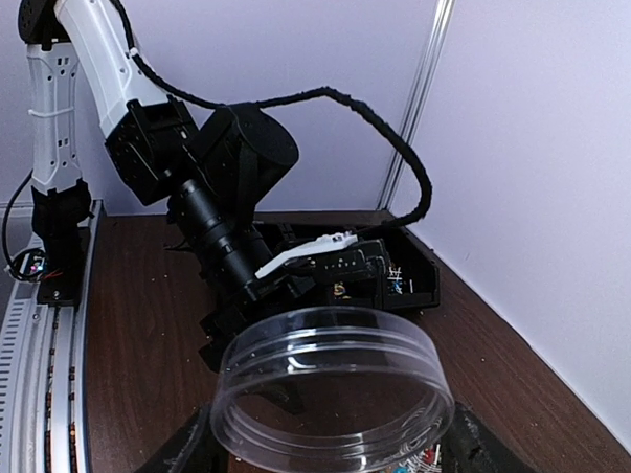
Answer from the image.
Input: How far is point (341, 26) from me, looking through this camera?
Output: Estimated at 66.9 cm.
Input: Does the gap between the lens and point (514, 344) exceed 120 cm? Answer yes or no.
Output: No.
Input: From where the camera sits, does point (336, 72) lie nearer than point (616, 90)? Answer yes or no.
Output: No.
Input: i need the depth for point (489, 188)
Output: That's 67.9 cm.
Input: how far away is point (345, 25) from the camera in this shot
Output: About 67.0 cm.
Input: Estimate the camera's range to point (391, 274).
Output: Its depth is about 64.7 cm.
Input: Length of the straight line joining point (345, 25) and point (489, 188)?
Output: roughly 46.5 cm
